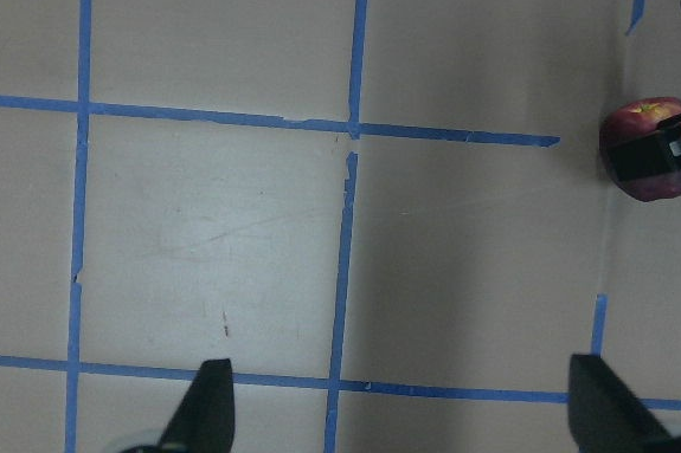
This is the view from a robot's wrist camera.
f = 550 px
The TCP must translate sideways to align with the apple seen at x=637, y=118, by 21.0 centimeters right.
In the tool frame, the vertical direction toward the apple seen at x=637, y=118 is up.
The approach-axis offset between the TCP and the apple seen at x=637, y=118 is 28.7 centimeters.
